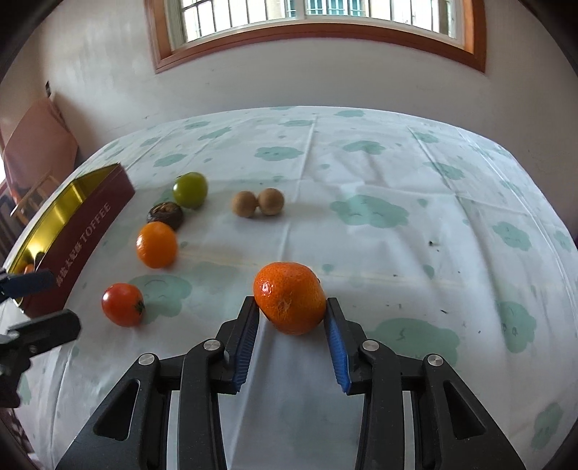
The true width of the dimpled orange tangerine seen at (289,297) is 3.0cm.
The table seen at (398,217) has a depth from the camera of 17.5cm.
In this image, the depth of the dimpled orange tangerine seen at (289,297) is roughly 9.5cm.
